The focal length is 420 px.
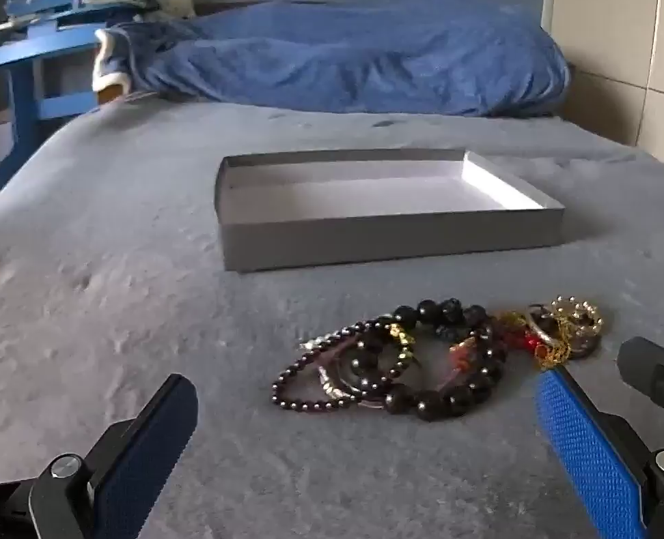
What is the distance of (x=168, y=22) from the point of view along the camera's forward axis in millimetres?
1199

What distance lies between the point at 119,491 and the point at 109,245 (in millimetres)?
303

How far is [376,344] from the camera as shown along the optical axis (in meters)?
0.219

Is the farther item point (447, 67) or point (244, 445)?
point (447, 67)

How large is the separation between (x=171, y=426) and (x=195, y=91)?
1110 mm

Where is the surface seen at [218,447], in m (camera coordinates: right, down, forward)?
(-0.049, 0.076, 0.165)

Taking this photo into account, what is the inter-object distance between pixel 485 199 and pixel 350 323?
27.1 cm

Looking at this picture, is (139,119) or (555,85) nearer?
(139,119)

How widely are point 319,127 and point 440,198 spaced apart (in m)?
0.397

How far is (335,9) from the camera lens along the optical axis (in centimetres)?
120.4

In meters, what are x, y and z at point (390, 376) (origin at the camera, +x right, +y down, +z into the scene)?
(0.026, 0.049, 0.186)

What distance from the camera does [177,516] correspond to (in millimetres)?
132

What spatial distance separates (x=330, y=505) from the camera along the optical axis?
0.140 meters

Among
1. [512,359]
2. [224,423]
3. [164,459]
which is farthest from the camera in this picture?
[512,359]

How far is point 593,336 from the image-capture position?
0.740ft

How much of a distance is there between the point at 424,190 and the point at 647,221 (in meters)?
0.292

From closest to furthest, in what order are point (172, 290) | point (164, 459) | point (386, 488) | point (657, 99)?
1. point (164, 459)
2. point (386, 488)
3. point (172, 290)
4. point (657, 99)

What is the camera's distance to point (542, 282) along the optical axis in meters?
0.290

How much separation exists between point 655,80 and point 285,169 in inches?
62.65

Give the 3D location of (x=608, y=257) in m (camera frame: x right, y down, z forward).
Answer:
(0.253, -0.010, 0.327)

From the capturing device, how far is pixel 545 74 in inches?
39.16

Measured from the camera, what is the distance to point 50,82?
5.179 feet

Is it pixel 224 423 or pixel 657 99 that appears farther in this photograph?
pixel 657 99
